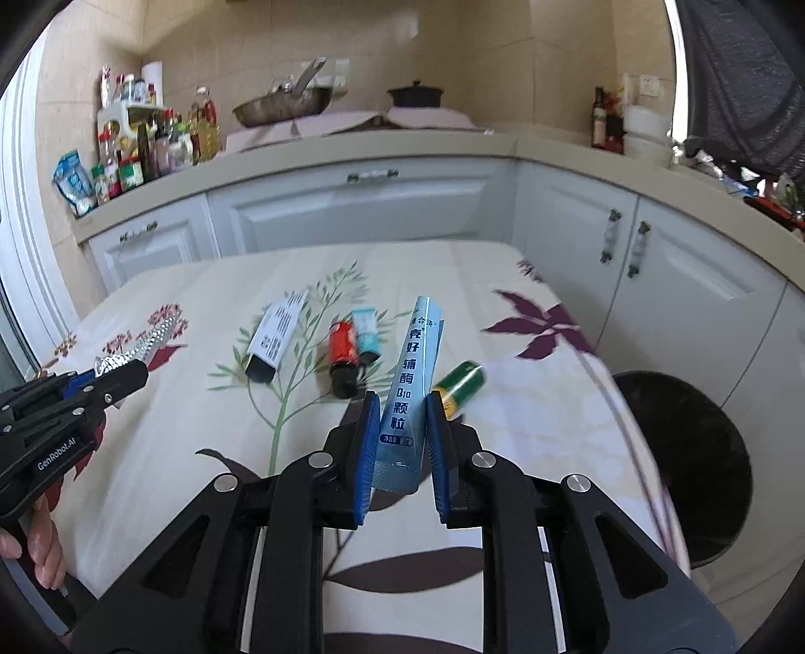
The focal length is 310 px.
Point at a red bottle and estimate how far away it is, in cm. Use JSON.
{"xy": [343, 352], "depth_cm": 23.5}
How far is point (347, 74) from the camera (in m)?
0.846
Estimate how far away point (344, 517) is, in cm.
6.3
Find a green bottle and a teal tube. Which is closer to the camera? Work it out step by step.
Green bottle: pixel (461, 385), depth ≈ 20.4 cm
Teal tube: pixel (367, 334), depth ≈ 26.9 cm
Comparison: 20.4 < 26.9
Closer: green bottle
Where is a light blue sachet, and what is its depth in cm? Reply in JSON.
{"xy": [410, 387], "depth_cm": 12.0}
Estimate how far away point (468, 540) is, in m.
0.134
